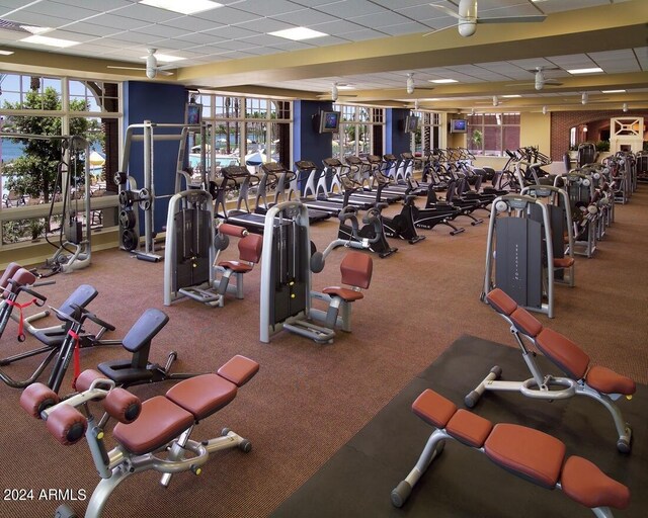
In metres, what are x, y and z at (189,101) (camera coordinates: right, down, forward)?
(-2.23, -2.62, 8.66)

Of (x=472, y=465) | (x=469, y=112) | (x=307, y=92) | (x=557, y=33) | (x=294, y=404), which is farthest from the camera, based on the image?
(x=469, y=112)

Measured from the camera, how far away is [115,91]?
775cm

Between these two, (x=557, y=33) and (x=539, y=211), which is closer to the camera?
(x=557, y=33)

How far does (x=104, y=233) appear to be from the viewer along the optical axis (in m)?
7.59

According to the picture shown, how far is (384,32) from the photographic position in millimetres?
5301

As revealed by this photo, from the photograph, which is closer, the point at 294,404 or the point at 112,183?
the point at 294,404

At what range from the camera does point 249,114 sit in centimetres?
1073

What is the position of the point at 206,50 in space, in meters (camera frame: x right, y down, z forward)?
(-1.39, -2.47, 6.16)

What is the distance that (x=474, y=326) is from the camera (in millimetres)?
4535

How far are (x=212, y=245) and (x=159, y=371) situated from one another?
2.12 m

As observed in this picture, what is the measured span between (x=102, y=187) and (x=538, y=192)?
20.2 feet

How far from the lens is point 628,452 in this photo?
270 centimetres

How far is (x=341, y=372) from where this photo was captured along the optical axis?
3652 millimetres

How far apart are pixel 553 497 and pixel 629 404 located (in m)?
1.17

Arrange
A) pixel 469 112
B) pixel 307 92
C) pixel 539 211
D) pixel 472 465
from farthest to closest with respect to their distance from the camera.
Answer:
pixel 469 112, pixel 307 92, pixel 539 211, pixel 472 465

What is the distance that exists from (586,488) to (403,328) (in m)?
2.63

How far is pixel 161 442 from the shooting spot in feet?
7.16

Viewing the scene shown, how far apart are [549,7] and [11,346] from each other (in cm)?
508

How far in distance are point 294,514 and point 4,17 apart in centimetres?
481

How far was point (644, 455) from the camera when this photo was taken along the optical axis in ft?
8.83

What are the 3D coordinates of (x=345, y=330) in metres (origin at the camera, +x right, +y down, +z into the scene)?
(0.18, 0.60, 4.39)

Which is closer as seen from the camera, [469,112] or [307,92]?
[307,92]
